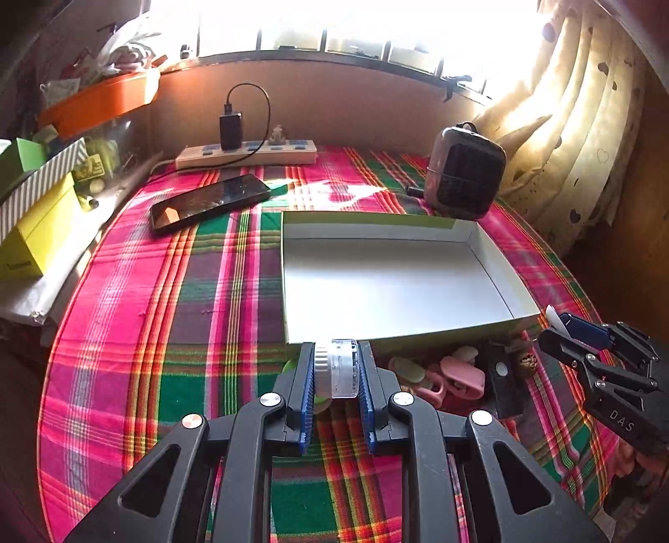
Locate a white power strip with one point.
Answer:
(279, 157)

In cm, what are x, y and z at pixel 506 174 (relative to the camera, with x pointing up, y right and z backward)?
(30.8, 48.1, -55.7)

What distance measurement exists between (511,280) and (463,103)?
0.52m

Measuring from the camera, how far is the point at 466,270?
0.27m

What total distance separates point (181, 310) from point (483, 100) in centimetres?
77.1

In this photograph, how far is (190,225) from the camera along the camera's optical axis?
0.877 ft

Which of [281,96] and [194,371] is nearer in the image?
[194,371]

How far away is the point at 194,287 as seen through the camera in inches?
8.32

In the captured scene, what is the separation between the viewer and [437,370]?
0.17 meters

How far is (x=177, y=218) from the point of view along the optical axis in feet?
0.85

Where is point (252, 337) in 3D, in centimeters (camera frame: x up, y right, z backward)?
(-4.1, -6.3, -18.8)

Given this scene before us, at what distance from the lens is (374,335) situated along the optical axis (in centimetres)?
20.2

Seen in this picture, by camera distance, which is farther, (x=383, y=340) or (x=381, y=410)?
(x=383, y=340)

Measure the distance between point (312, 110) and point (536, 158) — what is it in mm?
603

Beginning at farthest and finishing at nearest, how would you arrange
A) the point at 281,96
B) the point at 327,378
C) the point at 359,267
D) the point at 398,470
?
the point at 281,96 → the point at 359,267 → the point at 398,470 → the point at 327,378

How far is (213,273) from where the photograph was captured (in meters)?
0.23

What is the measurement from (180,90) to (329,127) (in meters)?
0.37

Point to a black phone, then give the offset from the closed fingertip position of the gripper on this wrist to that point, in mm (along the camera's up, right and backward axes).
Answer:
(209,203), offset (136, -156, -154)

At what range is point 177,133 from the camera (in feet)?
1.45
